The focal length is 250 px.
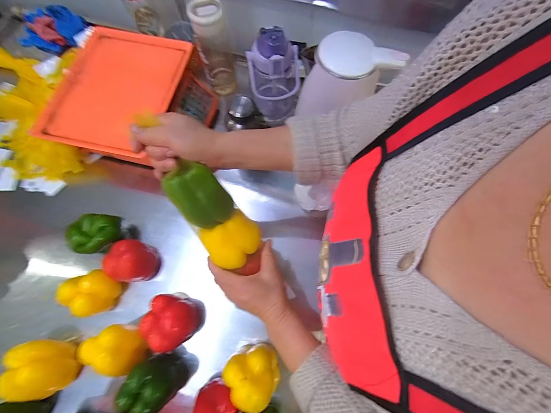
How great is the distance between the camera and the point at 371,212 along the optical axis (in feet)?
0.76

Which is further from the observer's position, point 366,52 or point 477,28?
point 366,52

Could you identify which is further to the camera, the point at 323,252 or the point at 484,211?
the point at 323,252

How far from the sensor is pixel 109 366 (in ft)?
1.24

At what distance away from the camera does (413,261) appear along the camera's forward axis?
0.19m

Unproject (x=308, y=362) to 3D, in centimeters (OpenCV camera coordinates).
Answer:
(4.4, 21.3, 33.5)

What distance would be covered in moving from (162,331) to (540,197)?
488mm

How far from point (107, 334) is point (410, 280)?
1.484ft

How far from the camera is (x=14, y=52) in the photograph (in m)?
0.79

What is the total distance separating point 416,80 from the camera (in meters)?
0.20

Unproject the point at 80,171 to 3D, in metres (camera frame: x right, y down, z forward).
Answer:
(-0.469, -0.084, 0.591)

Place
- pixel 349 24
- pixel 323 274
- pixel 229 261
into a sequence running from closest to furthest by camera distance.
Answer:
pixel 323 274
pixel 229 261
pixel 349 24

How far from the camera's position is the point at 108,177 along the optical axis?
25.18 inches

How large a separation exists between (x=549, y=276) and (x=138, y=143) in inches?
15.73

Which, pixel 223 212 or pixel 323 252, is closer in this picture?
pixel 323 252

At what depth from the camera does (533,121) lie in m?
0.14

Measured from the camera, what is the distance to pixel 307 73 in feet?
1.55

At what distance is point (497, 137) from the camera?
0.513ft

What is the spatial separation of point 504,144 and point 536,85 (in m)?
0.04

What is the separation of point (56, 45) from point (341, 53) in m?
0.85

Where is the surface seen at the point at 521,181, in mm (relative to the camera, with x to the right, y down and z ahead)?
(145, -15, 145)

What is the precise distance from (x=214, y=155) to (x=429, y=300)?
0.947ft

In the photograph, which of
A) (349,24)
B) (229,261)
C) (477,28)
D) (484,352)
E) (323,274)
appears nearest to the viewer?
(484,352)
